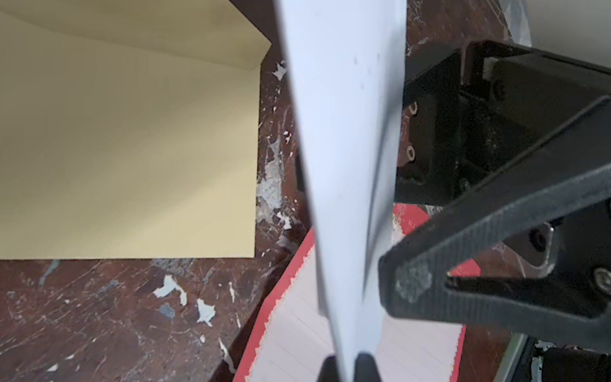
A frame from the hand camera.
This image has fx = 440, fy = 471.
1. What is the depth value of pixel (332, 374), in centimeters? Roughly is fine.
9 cm
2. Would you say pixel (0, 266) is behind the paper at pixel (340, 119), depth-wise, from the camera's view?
yes
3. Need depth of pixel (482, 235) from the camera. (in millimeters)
100 mm
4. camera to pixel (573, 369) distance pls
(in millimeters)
397 mm
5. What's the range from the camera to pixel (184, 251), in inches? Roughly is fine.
9 in
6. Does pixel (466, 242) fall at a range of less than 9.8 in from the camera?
yes
